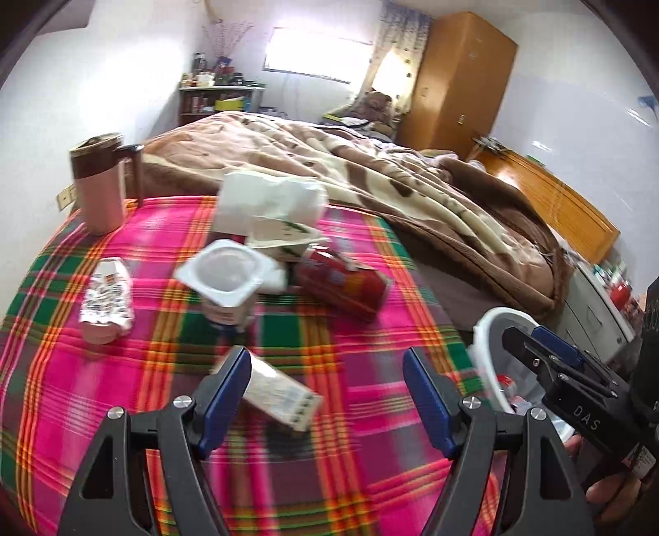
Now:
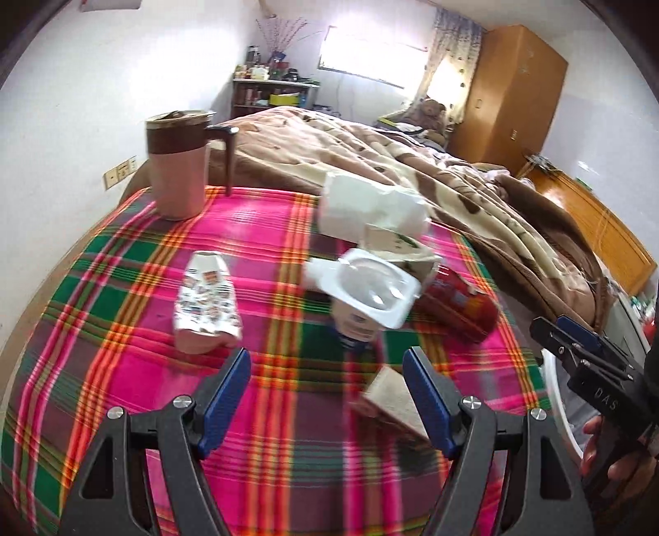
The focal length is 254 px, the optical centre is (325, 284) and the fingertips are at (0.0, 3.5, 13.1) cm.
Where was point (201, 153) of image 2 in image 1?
[115, 173]
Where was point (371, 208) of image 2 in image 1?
[260, 200]
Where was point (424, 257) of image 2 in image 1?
[309, 240]
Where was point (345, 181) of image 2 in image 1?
[237, 178]
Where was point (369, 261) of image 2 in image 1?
[229, 249]
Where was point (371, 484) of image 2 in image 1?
[237, 464]
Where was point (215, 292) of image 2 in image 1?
[112, 291]
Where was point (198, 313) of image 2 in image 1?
[98, 309]
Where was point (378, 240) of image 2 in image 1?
[267, 231]
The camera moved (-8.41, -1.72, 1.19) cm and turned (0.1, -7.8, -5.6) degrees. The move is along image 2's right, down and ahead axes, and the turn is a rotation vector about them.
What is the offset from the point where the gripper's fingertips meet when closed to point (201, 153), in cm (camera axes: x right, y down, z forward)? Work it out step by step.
In image 1: (115, 173)
Lens distortion: too large to triangulate
Estimated depth ≈ 24.2 cm
Right of the camera ≈ -14.5 cm
Down from the camera ≈ -15.3 cm
From the fingertips = (right, down, depth) − fingertips = (-14.5, -15.3, 24.2) − (0.0, 3.5, 13.1) = (-14.5, -18.8, 11.1) cm
If I closed now, would that point be between the fingertips? no
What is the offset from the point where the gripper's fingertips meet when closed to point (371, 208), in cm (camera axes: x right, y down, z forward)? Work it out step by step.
In image 1: (260, 200)
Lens distortion: too large to triangulate
Estimated depth ≈ 29.1 cm
Right of the camera ≈ 5.5 cm
Down from the camera ≈ -9.1 cm
From the fingertips = (right, down, depth) − fingertips = (5.5, -9.1, 29.1) − (0.0, 3.5, 13.1) = (5.5, -12.6, 16.0) cm
If I closed now, would that point be between the fingertips? no
